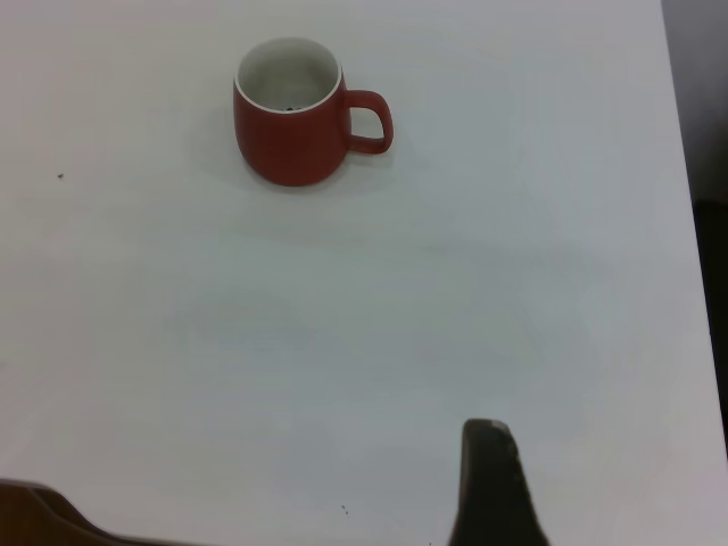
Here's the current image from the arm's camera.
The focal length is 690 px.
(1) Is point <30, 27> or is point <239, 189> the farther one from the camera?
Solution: point <30, 27>
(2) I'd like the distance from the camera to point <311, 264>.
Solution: around 54.1 cm
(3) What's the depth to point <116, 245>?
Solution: around 54.6 cm
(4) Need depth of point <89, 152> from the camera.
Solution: around 59.1 cm
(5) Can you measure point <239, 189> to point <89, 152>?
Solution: around 13.4 cm
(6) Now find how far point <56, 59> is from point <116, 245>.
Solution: around 22.0 cm
